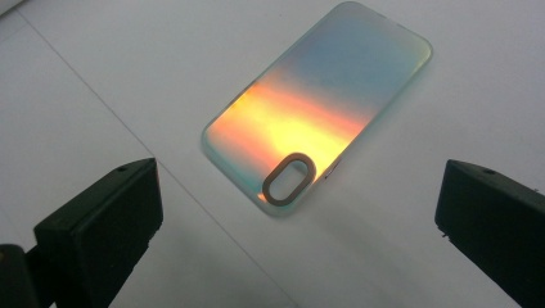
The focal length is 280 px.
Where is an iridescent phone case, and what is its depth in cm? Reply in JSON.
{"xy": [315, 108], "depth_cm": 17.9}
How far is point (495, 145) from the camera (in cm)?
16.1
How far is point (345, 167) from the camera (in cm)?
16.6
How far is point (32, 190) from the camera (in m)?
0.181
